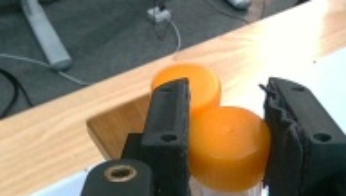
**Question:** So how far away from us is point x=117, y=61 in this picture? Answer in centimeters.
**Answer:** That's 134.4 centimeters.

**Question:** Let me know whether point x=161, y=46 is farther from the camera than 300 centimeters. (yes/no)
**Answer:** no

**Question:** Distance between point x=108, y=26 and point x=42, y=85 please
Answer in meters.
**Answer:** ~0.374 meters

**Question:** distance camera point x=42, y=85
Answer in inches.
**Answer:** Maybe 50.2 inches.

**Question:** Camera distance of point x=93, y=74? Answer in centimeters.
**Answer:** Roughly 130.3 centimeters.

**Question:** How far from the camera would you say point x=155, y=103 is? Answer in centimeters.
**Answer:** Around 9.0 centimeters.

